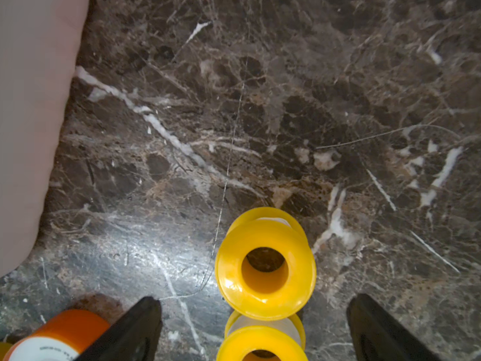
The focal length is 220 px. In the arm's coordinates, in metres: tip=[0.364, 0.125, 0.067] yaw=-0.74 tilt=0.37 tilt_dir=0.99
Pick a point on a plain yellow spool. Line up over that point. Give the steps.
Plain yellow spool: pixel (267, 296)
Going straight down, the gripper lands at: (261, 251)
Error right in the image: about 0.005 m
Error up in the image: about -0.016 m
Image right, in the arm's axes = (cos(yaw), sin(yaw)) = (cos(-0.74), sin(-0.74)) = (0.738, -0.674)
Image up, in the arm's axes = (-sin(yaw), cos(yaw)) = (0.674, 0.738)
Move = error right * image right + error up * image up = 0.005 * (0.738, -0.674) + (-0.016) * (0.674, 0.738) = (-0.007, -0.015) m
Target = tip + move = (0.364, 0.125) + (-0.007, -0.015) = (0.357, 0.110) m
Distance to move = sqrt((-0.007)^2 + (-0.015)^2) = 0.017 m
Already lined up (within 0.02 m)? 0.017 < 0.02, so yes
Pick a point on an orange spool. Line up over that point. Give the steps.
Orange spool: pixel (46, 351)
Going straight down, the gripper lands at: (261, 251)
Error right in the image: about -0.141 m
Error up in the image: about -0.059 m
Image right, in the arm's axes = (cos(yaw), sin(yaw)) = (cos(-0.74), sin(-0.74)) = (0.738, -0.674)
Image up, in the arm's axes = (-sin(yaw), cos(yaw)) = (0.674, 0.738)
Move = error right * image right + error up * image up = -0.141 * (0.738, -0.674) + (-0.059) * (0.674, 0.738) = (-0.144, 0.051) m
Target = tip + move = (0.364, 0.125) + (-0.144, 0.051) = (0.220, 0.176) m
Distance to move = sqrt((-0.144)^2 + 0.051^2) = 0.153 m
Already lined up (within 0.02 m)? 0.153 >= 0.02, so no
